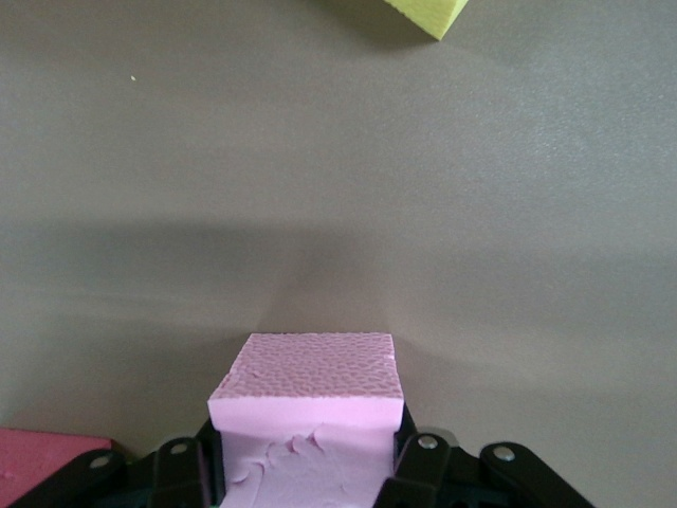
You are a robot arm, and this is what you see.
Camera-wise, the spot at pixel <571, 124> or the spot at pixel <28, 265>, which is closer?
The spot at pixel <571, 124>

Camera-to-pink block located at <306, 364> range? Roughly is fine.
Around 14 cm

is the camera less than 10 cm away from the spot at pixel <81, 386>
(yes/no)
No

